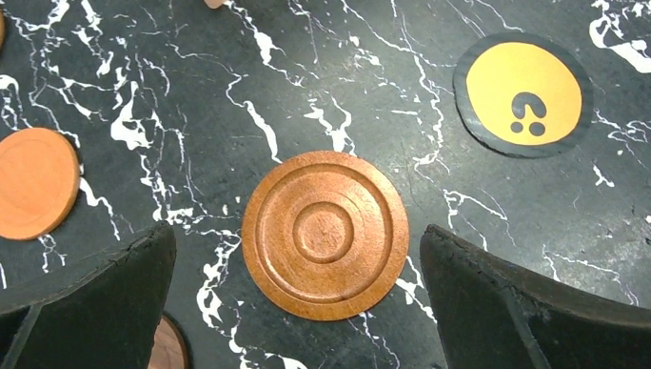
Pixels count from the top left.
I need the actual distance from the point at (9,356) to the point at (380,124), not the on-screen one.
1) 6.7 centimetres 2) 13.0 centimetres 3) 25.1 centimetres
3

More than 16 centimetres between the camera and the point at (144,45)?
1) No 2) Yes
2

depth of the point at (271,106)
1) 132.5 centimetres 2) 49.3 centimetres 3) 30.0 centimetres 4) 80.8 centimetres
3

is the point at (9,356) nearer to camera compared to the point at (178,112)
1) Yes 2) No
1

Can you measure the point at (271,106) to the point at (272,184)?
1) 6.1 centimetres 2) 11.4 centimetres 3) 21.2 centimetres
1

What distance separates the point at (272,184) from the camera?
1) 14.8 centimetres 2) 27.8 centimetres 3) 52.3 centimetres
2

